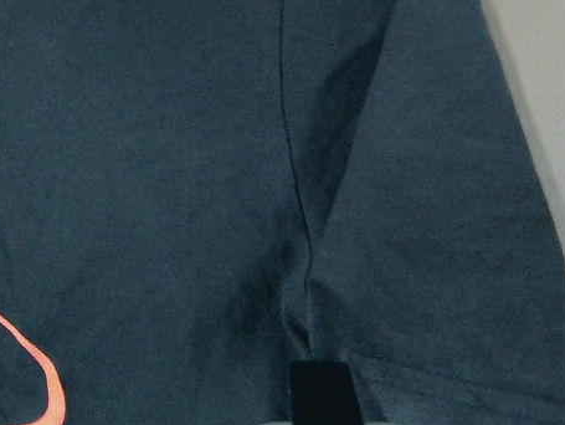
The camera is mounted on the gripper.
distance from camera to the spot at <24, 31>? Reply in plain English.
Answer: In camera coordinates, the spot at <24, 31> has a depth of 0.220 m.
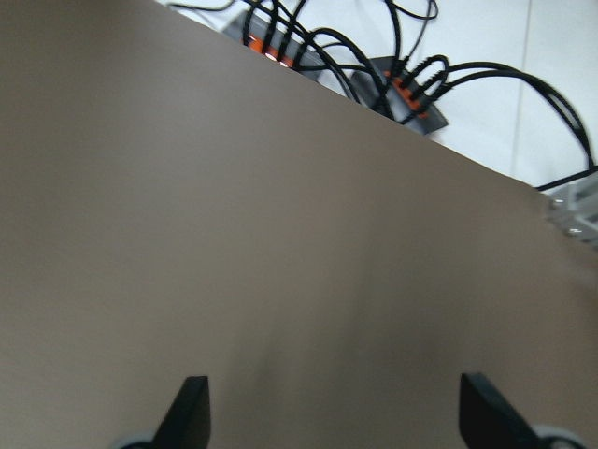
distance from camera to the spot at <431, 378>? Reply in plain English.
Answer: In camera coordinates, the spot at <431, 378> has a depth of 0.281 m.
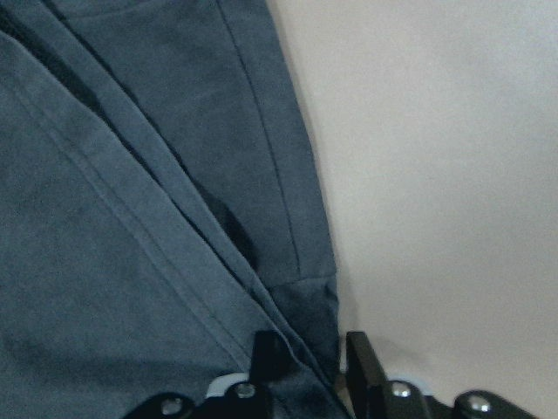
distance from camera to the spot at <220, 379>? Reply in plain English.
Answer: In camera coordinates, the spot at <220, 379> has a depth of 0.122 m.
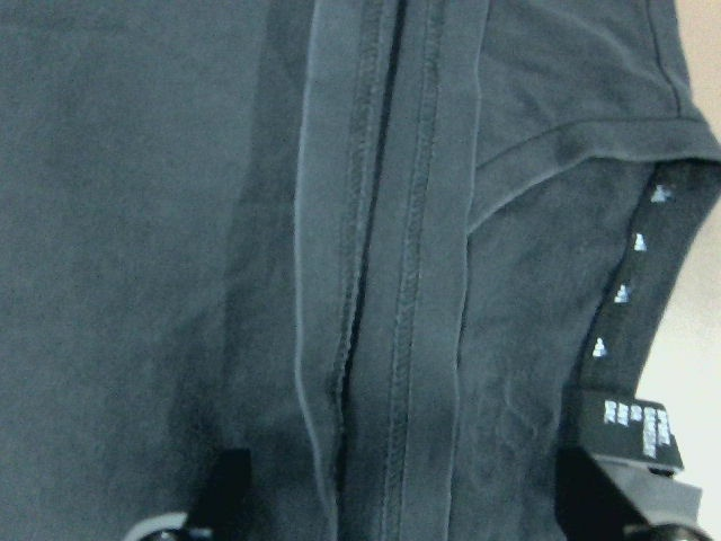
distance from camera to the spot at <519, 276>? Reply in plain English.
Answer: In camera coordinates, the spot at <519, 276> has a depth of 0.171 m.
